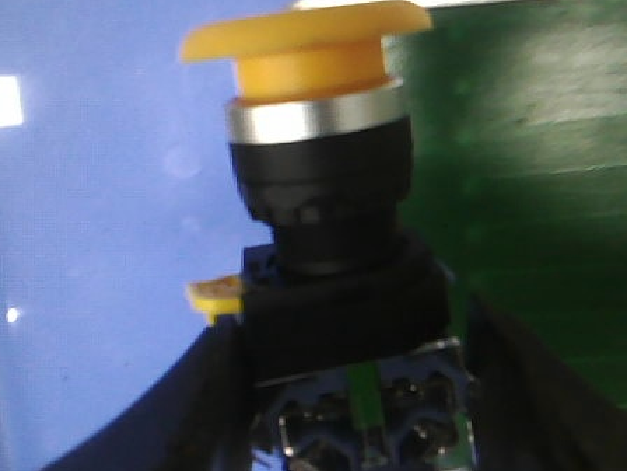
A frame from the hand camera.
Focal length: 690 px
In this image, the depth of the spot at pixel (x=550, y=2) is roughly 6.9 in.
The camera sees the spot at pixel (x=109, y=97) at a depth of 11.0 in.
The vector from the spot at pixel (x=62, y=309) to the spot at pixel (x=214, y=226) has a length of 3.0 in.
Subtracting the depth of the spot at pixel (x=528, y=349) from that of the spot at pixel (x=62, y=309) gives 8.2 in.
The spot at pixel (x=468, y=201) sits 7.6 in from the camera.
The distance between the lens and the spot at pixel (x=214, y=226) is 11.1 in.
From where the picture was taken, the spot at pixel (x=140, y=303) is about 11.6 in away.
